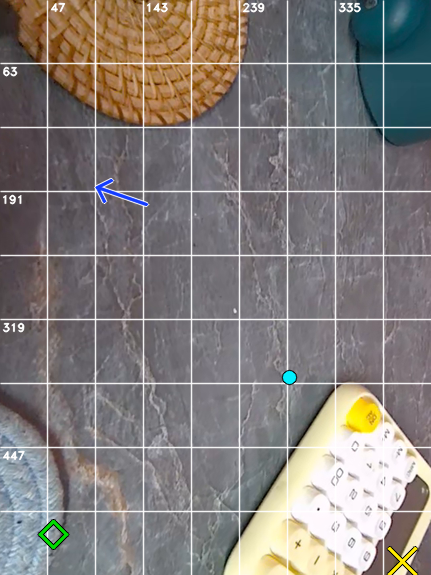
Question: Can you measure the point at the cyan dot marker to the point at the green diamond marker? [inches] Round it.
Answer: ~5 inches

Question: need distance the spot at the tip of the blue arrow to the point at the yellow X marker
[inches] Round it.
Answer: ~11 inches

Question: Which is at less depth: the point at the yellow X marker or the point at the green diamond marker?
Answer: The point at the green diamond marker

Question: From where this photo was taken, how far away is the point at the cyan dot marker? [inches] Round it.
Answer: ~11 inches

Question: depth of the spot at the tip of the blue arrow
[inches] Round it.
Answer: ~9 inches

